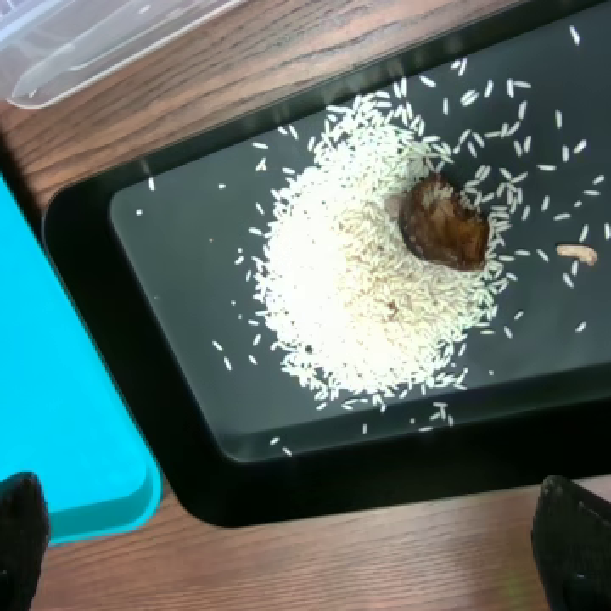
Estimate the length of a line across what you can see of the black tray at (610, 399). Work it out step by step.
Real size ≈ 19.3 cm
Edges: (398, 57), (460, 493)
Size in the image = √((460 − 398)² + (493 − 57)²) = 440 px
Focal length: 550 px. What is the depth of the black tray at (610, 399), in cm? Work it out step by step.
Distance = focal length × real size / size in the image = 550 × 19.3 / 440 = 24.1 cm
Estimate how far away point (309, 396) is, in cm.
29.1
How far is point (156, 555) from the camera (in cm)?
36.7
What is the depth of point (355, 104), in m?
0.229
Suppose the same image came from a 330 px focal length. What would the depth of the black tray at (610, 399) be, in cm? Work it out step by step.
Distance = focal length × real size / size in the image = 330 × 19.3 / 440 = 14.5 cm
